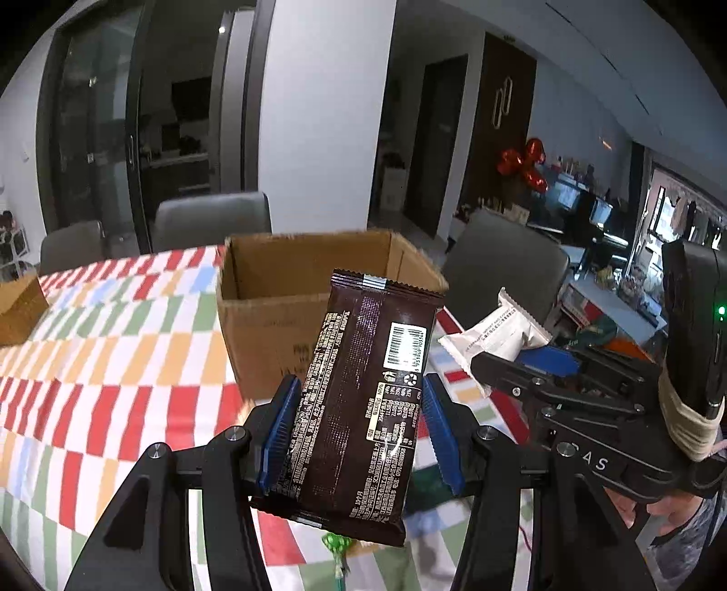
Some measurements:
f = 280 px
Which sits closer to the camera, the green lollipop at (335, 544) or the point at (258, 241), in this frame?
green lollipop at (335, 544)
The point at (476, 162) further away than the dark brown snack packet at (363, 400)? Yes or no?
yes
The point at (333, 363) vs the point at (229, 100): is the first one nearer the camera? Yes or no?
yes
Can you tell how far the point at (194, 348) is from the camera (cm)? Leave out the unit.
36.5
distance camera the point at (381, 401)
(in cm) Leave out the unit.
10.9
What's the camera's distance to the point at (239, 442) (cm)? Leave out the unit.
7.0
